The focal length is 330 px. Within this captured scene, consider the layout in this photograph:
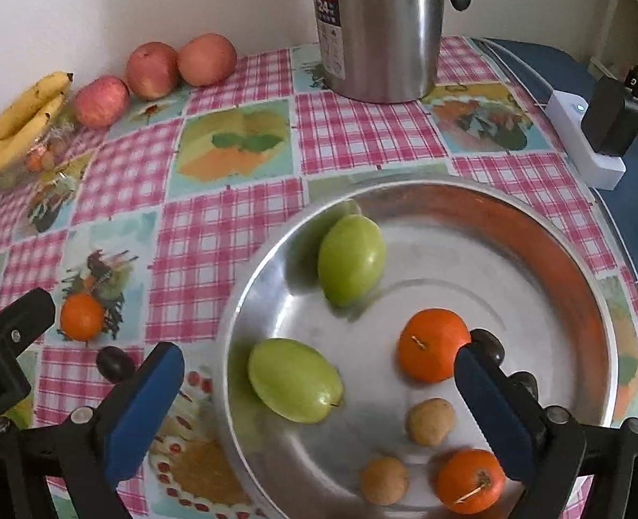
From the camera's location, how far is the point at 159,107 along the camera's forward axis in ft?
1.14

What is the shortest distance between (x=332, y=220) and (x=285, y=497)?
0.16 meters

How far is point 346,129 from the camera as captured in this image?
27.7 cm

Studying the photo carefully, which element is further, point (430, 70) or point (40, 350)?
point (430, 70)

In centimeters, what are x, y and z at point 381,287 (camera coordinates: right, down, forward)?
(4.0, 1.8, 20.6)

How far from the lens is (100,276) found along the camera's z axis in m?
0.24

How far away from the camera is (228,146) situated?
28.3 centimetres

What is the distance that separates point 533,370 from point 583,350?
0.04 m

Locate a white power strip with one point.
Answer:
(601, 170)

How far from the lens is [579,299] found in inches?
6.28

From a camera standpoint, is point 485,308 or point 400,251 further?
point 400,251

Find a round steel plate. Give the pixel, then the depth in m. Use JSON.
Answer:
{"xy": [561, 248], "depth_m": 0.170}

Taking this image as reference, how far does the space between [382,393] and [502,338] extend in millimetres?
83

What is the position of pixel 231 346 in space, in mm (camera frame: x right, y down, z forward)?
(-47, 47, 168)

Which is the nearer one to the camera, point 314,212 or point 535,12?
point 314,212

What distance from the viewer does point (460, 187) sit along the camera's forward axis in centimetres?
19.8

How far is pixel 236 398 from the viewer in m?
0.16

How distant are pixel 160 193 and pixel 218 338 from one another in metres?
0.17

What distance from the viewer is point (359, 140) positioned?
267 millimetres
